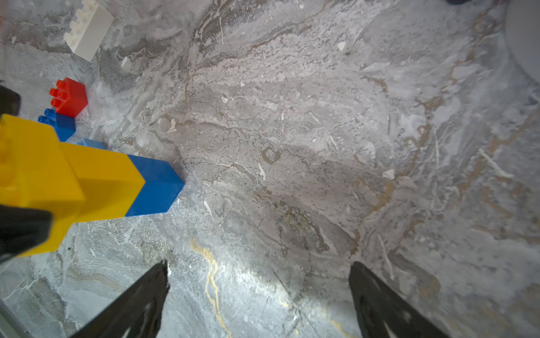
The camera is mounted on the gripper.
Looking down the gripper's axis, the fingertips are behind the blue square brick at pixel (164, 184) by 66 mm.
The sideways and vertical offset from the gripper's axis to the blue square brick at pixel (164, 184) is 77 mm to the left and 8 mm up.
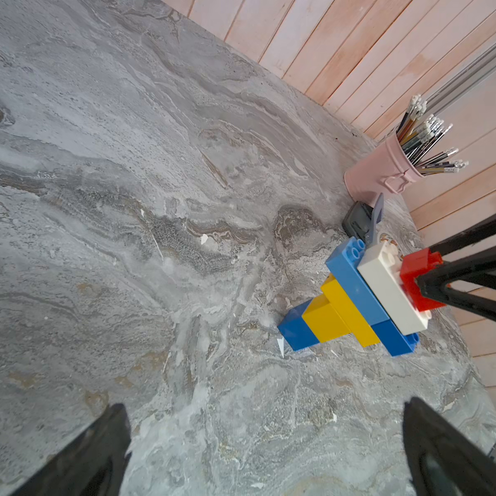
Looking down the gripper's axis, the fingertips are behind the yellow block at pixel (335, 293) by 130 mm.
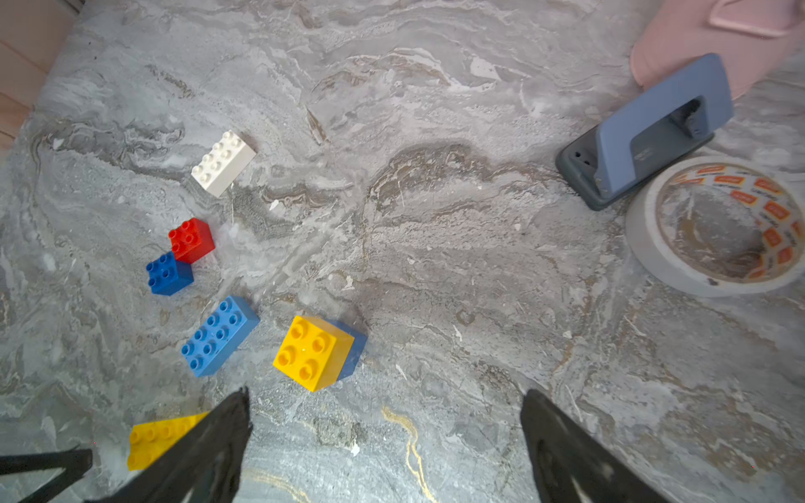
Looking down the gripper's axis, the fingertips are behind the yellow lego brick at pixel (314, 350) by 65 mm.
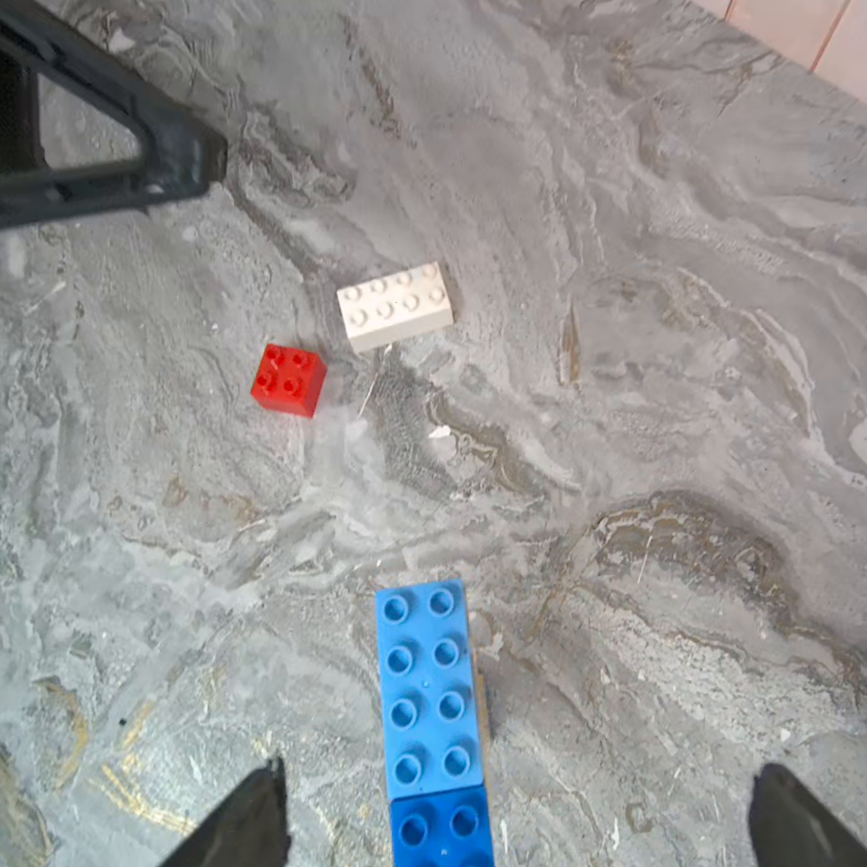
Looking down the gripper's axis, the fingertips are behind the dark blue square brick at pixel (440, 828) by 61 mm.
